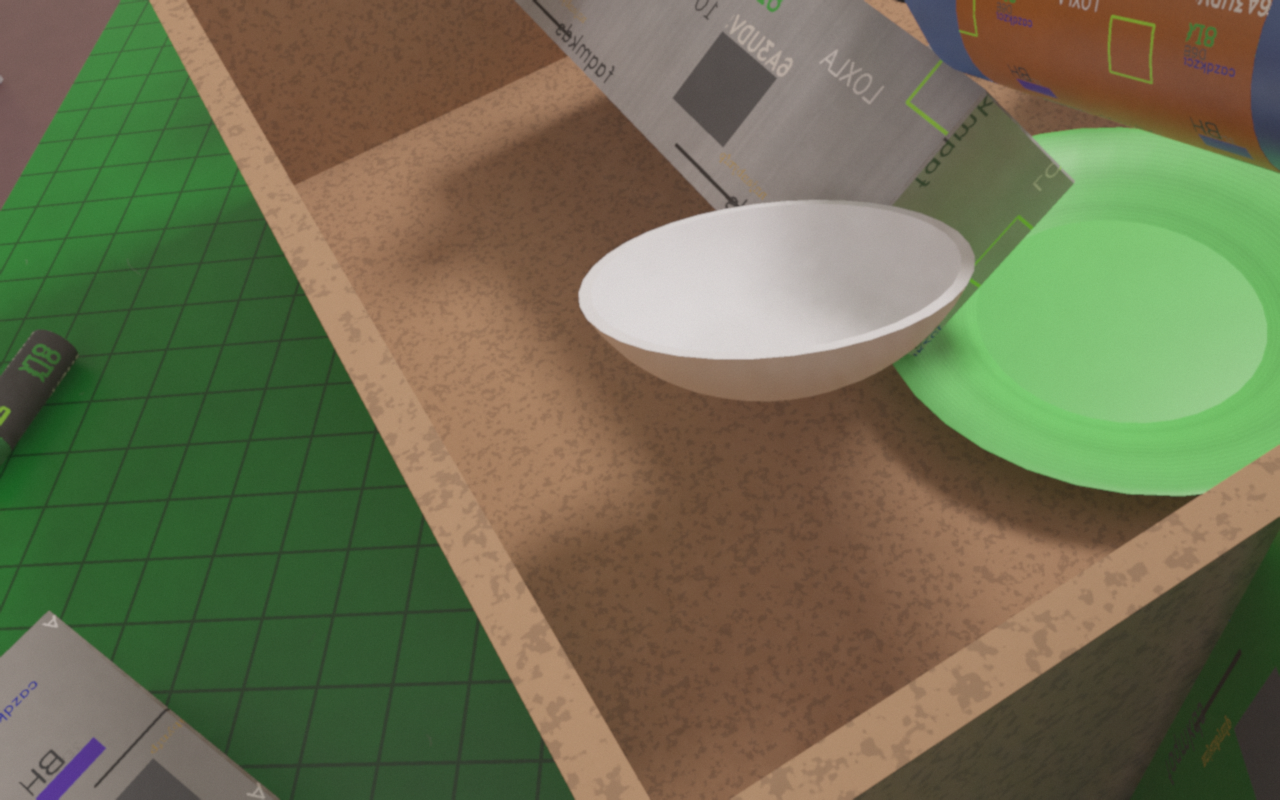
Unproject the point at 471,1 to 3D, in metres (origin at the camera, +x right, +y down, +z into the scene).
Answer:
(-0.072, -0.170, 0.475)

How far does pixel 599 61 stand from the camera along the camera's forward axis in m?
0.38

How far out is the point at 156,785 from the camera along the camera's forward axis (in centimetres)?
26.9

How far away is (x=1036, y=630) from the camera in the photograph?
13.7 cm

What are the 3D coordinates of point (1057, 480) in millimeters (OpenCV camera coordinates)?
(127, 25, 339)

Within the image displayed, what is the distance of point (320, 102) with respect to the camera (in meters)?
0.47

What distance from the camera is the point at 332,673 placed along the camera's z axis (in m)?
0.34

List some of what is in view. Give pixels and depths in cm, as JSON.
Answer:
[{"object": "bowl", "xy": [778, 295], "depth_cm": 30.0}]

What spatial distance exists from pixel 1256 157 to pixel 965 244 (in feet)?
0.22

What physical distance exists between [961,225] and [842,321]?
0.204 ft

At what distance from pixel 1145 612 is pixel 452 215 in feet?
1.20

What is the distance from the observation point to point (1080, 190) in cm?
40.0

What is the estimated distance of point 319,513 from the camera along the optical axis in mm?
380

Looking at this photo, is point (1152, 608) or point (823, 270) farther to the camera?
point (823, 270)

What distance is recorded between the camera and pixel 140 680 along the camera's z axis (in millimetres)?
351

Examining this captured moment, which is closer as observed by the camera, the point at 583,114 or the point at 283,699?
the point at 283,699
